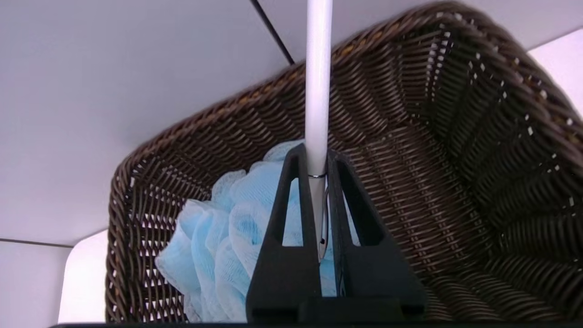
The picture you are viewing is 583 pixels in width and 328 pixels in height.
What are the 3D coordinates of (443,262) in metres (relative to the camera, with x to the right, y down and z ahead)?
(0.114, 0.072, 0.218)

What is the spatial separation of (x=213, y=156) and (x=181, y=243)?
113 mm

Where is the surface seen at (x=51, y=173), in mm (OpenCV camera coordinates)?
(-221, 7, 267)

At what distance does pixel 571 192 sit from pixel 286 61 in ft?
0.584

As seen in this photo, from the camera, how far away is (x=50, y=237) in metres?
0.375

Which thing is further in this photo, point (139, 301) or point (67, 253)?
point (67, 253)

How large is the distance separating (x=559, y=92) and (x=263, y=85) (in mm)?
172

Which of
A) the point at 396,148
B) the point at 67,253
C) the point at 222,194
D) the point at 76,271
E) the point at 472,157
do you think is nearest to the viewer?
the point at 222,194

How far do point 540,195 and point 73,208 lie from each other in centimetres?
42.1

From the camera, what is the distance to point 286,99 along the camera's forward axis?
0.737 ft

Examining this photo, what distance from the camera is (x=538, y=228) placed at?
165 mm

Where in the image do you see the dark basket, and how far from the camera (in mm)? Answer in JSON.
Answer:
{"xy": [460, 195], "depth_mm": 229}

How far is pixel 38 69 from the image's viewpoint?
177mm

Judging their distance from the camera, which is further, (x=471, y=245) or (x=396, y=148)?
(x=396, y=148)

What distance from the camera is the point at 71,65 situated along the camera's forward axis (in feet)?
0.586

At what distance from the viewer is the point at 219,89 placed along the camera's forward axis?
0.221 m

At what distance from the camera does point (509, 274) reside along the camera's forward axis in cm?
17.9

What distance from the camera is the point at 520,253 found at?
0.184 meters
